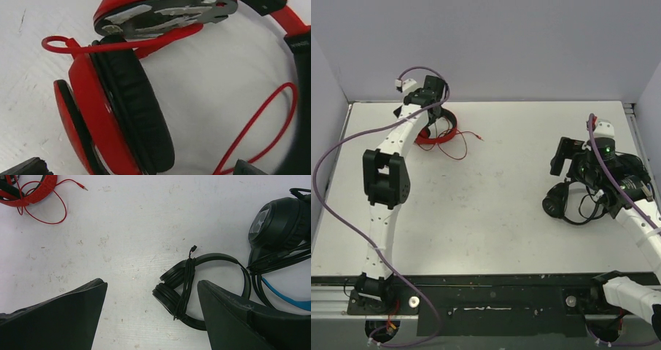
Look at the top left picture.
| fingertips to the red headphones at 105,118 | 0.029 m |
